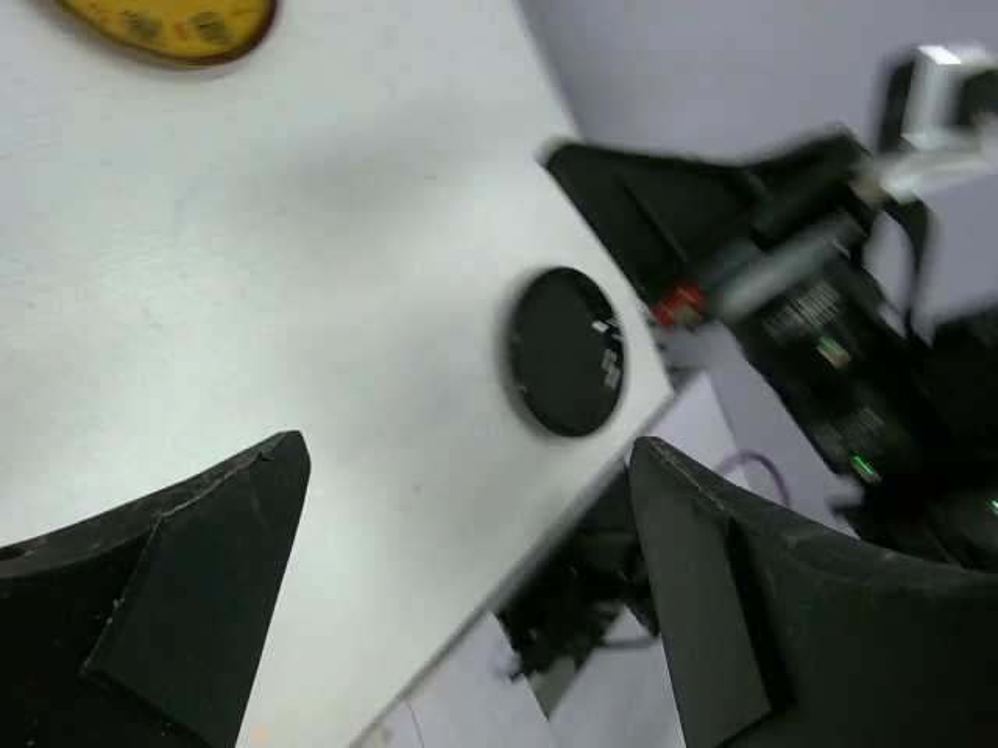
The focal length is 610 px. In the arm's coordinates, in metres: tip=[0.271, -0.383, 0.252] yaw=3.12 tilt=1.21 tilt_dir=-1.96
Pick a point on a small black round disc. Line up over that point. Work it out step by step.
Small black round disc: at (565, 371)
Where the gripper would land: (172, 469)
Offset right in the picture ≈ 0.310 m
Offset up in the picture ≈ 0.092 m
Picture right, in the arm's axes = (cos(yaw), sin(yaw)) = (cos(3.12), sin(3.12)) = (-1.000, 0.022)
Picture up, in the arm's axes = (-sin(yaw), cos(yaw)) = (-0.022, -1.000)
Move = offset right × picture right + offset up × picture up = 0.310 × (-1.000, 0.022) + 0.092 × (-0.022, -1.000) = (-0.312, -0.085) m
Target = tip + move = (0.271, -0.383) + (-0.312, -0.085) = (-0.041, -0.468) m
Distance to move = √((-0.312)² + (-0.085)²) = 0.323 m
Lined up to begin with (within 0.02 m)? 0.323 ≥ 0.02, so no
